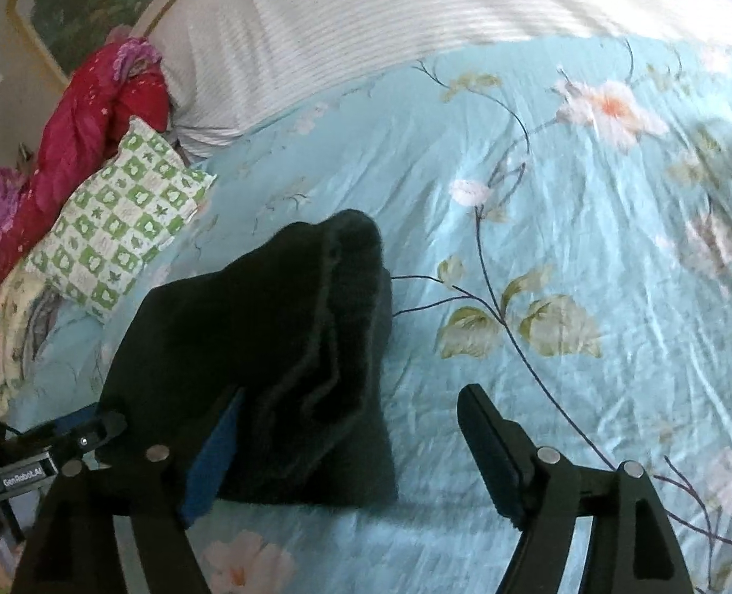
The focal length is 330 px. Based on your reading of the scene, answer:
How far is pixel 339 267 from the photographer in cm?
13.1

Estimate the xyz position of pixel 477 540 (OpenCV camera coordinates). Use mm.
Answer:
(44, 93, 95)

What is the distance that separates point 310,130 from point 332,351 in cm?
36.3

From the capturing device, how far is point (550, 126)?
20.6 cm

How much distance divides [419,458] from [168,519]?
0.106 metres

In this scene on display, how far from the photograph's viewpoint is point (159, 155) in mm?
455

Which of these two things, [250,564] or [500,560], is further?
[250,564]

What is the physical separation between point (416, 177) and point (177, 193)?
0.428 metres

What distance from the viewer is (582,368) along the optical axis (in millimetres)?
117

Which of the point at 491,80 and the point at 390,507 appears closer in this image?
the point at 390,507

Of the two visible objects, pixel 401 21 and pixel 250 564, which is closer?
pixel 250 564

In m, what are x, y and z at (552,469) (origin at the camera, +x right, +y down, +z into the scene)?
(0.047, 0.042, 0.064)

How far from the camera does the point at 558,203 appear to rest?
17.2 centimetres

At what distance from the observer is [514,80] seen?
24.2cm

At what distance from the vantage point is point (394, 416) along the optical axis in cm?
14.6

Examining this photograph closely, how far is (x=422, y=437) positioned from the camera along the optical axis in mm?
134

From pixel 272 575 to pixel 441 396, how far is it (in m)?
0.124
